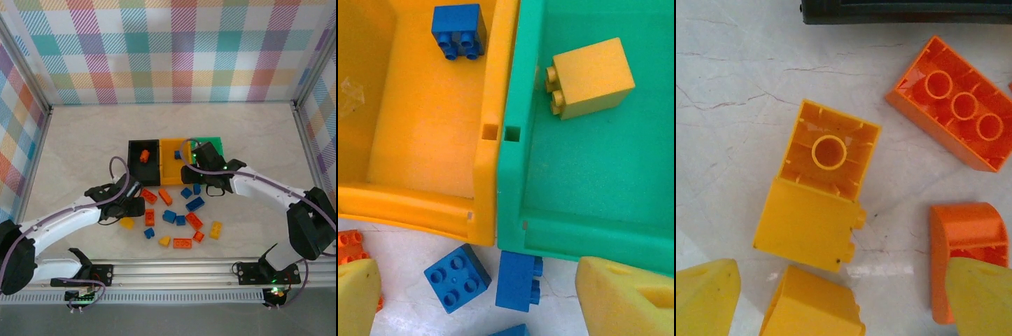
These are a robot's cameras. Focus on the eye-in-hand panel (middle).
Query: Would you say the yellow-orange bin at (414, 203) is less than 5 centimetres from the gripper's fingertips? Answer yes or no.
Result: No.
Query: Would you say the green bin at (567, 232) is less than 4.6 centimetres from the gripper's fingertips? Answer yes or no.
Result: No.
